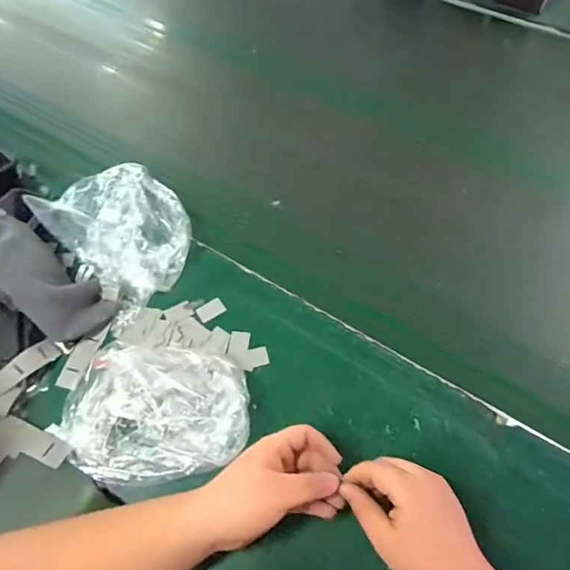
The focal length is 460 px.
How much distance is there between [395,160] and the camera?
126.4 centimetres

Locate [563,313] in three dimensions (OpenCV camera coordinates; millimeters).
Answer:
(688, 72, 1120)

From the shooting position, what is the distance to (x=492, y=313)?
4.039 ft

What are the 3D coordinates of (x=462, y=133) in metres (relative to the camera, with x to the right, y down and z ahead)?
(0.454, -0.386, 1.168)

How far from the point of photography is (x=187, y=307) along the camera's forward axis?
1.879ft

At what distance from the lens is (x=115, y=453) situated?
1.552ft

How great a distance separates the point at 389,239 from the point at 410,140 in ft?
0.914

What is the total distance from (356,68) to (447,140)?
0.298 m

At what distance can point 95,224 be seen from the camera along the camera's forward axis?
587 mm

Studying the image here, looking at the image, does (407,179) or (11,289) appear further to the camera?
(407,179)

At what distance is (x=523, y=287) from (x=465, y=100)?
1.660 ft

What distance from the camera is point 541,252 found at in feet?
3.778

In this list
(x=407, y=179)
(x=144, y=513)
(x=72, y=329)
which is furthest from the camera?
(x=407, y=179)

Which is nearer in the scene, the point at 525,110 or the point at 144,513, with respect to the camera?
the point at 144,513

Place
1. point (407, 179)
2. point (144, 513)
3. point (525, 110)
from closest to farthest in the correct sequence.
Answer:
point (144, 513) → point (525, 110) → point (407, 179)

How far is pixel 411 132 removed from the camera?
1.212 m

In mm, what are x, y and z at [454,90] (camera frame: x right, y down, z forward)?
(415, -475, 1122)

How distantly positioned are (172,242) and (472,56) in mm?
896

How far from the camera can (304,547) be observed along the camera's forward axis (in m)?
0.436

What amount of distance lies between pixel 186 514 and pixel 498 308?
106.8cm

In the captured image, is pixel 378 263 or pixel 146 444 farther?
pixel 378 263

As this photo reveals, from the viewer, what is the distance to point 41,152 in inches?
35.62

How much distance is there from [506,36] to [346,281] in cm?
73.4
